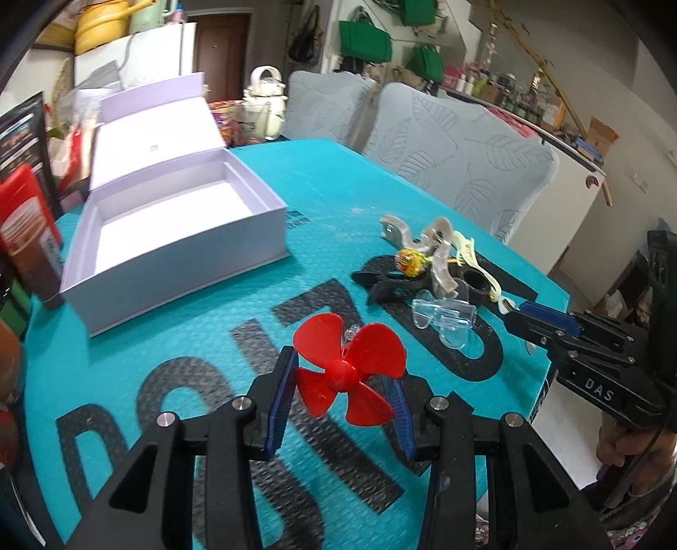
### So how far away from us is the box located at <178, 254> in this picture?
17.9 cm

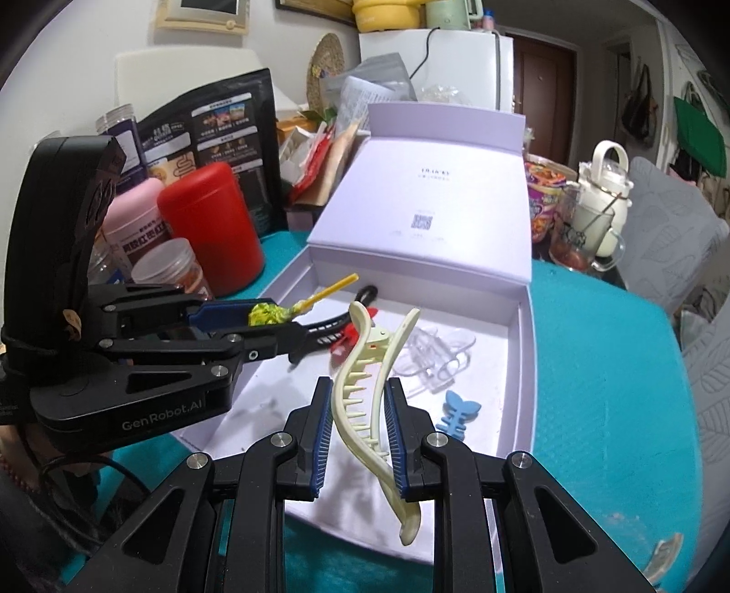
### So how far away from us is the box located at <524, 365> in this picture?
17.7 cm

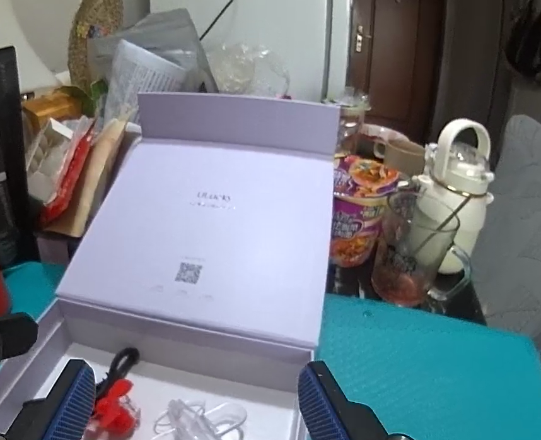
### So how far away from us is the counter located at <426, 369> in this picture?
32.0 cm

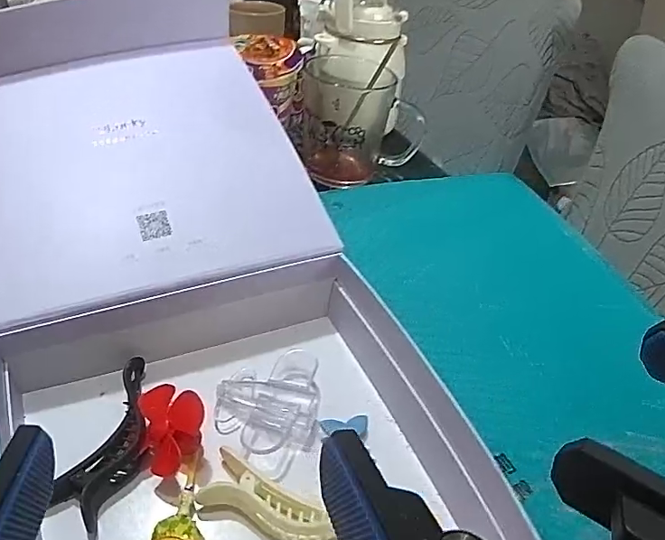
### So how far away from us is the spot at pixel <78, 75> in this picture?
36.9 cm

